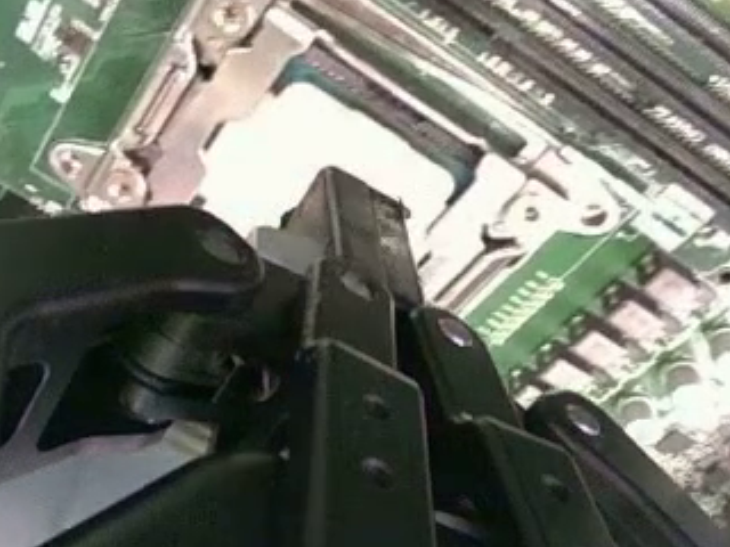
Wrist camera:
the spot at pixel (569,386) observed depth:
20.8 centimeters.
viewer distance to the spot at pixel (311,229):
14.5 centimeters.
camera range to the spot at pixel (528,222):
18.8 centimeters.
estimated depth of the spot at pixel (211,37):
16.8 centimeters.
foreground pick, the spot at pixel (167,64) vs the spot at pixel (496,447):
The spot at pixel (496,447).
